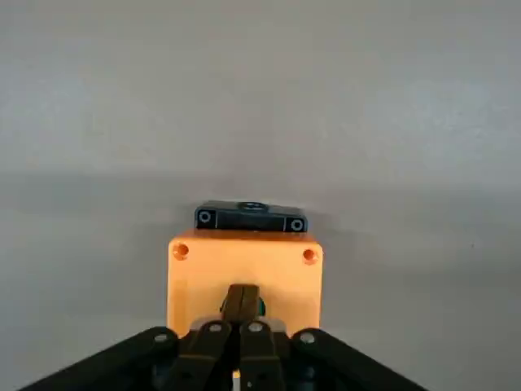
### Determine the axial distance between the fingertips and the flat black block at column 250, row 217. Give it in centimetres.
4.2 centimeters

### How much should the claw move across and up or down to aim at the flat black block at column 250, row 217? Give it in centimetres.
right: 0.0 centimeters, then up: 3.5 centimeters

